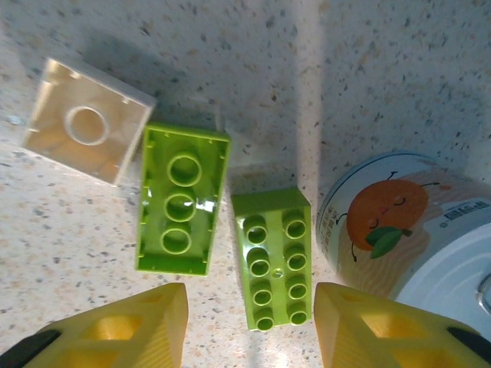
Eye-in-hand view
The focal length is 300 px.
**Question:** Looking from the bottom of the picture upward, is the longer white lego near (89, 118) seen earlier than the lime green lego near (271, 218)?
**Answer:** no

**Question:** Reading the photo as a north-up map, which of the longer white lego near (89, 118) or the lime green lego near (271, 218) would you reach first when walking in from its northern edge?
**Answer:** the longer white lego

**Question:** If a person described the longer white lego near (89, 118) as being to the left of the lime green lego near (271, 218) here, did they make an error?
**Answer:** no

**Question:** When the wrist drifts right in the image from above the lime green lego near (271, 218), is it going toward or away from the longer white lego near (89, 118)?
**Answer:** away from

